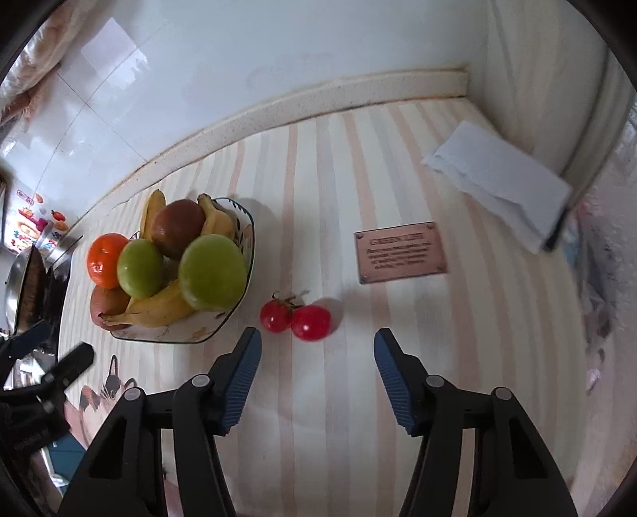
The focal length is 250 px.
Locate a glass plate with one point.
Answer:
(221, 319)

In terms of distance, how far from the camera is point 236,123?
308 millimetres

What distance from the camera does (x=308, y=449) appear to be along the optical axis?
0.158m

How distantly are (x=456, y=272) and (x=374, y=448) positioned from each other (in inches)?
5.98

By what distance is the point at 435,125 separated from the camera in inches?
9.45

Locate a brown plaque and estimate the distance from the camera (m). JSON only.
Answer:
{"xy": [400, 253], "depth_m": 0.198}

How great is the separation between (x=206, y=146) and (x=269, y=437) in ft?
1.334

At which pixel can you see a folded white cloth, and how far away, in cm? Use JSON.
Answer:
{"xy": [502, 185], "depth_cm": 17.0}

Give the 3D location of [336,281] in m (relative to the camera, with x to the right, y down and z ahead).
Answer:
(0.016, 0.009, 0.205)

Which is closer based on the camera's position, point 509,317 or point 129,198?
point 509,317

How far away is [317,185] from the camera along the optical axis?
0.251 m

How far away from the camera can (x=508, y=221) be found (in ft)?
0.539

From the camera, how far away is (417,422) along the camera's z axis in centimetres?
6.1

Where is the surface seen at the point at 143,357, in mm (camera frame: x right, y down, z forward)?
(-219, 110, 239)

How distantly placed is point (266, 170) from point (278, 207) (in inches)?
2.72

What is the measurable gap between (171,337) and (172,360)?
1.51 inches

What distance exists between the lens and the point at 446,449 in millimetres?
45

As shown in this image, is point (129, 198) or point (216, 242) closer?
point (216, 242)

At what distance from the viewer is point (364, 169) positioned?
24.1cm

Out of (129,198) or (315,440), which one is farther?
(129,198)
